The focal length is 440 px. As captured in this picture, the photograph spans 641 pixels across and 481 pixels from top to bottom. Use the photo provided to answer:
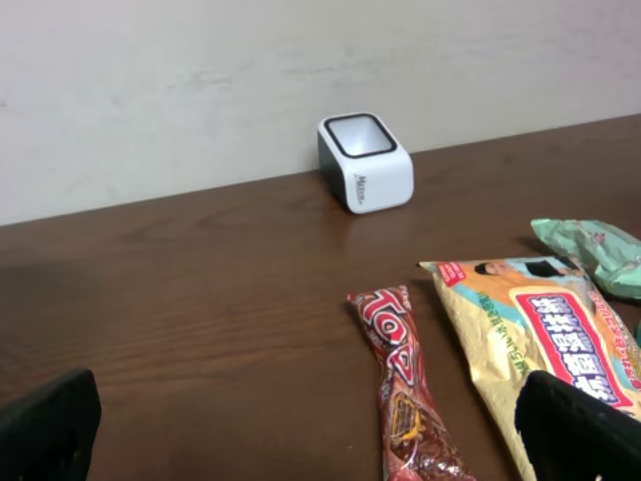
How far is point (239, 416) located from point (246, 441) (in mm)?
20

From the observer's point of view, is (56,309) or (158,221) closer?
(56,309)

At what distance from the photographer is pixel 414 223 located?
0.502 metres

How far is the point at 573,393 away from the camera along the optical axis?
0.081 metres

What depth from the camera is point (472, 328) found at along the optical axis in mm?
296

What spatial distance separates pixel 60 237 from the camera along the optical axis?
51.7cm

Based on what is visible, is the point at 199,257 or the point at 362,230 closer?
the point at 199,257

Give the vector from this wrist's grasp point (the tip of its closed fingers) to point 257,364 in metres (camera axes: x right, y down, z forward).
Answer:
(-0.044, 0.060, 0.233)

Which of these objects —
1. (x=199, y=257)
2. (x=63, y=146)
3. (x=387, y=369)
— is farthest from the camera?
(x=63, y=146)

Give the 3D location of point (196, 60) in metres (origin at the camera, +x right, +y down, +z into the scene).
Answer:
(-0.155, -0.225, 0.535)

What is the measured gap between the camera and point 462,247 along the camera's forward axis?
453 millimetres

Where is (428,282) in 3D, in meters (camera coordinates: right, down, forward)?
(0.099, 0.039, 0.405)

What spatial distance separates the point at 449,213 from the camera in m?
0.520

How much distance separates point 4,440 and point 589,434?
0.095 metres

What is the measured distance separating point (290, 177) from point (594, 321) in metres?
0.441

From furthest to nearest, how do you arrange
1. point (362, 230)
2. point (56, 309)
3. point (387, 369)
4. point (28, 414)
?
point (362, 230) > point (56, 309) > point (387, 369) > point (28, 414)

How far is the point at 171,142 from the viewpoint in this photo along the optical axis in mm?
571

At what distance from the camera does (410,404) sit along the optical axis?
260 millimetres

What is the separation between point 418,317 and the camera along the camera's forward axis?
1.185 feet

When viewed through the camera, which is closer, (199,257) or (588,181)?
(199,257)

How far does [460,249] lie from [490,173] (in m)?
0.217

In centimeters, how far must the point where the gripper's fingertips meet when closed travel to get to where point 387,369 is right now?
20.5

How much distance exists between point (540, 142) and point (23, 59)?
2.406 feet

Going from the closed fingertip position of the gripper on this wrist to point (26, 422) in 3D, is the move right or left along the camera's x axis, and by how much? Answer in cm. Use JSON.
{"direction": "left", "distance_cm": 4.5}

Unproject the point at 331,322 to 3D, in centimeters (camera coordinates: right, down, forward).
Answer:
(0.9, 6.9, 36.5)

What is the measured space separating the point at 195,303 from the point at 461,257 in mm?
262

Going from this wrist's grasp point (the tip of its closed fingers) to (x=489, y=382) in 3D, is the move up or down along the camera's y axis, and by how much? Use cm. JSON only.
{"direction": "down", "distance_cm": 5.3}
